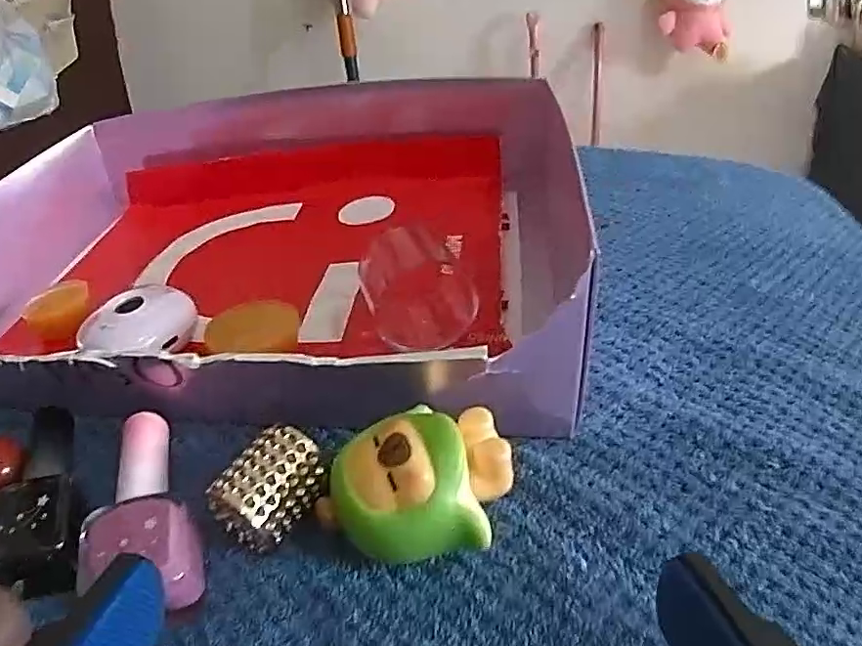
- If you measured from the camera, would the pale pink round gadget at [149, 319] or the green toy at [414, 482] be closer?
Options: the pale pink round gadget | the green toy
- the green toy
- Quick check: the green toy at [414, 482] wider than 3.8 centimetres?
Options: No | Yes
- Yes
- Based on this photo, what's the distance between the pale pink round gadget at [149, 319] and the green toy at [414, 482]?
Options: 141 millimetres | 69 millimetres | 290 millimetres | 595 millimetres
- 141 millimetres
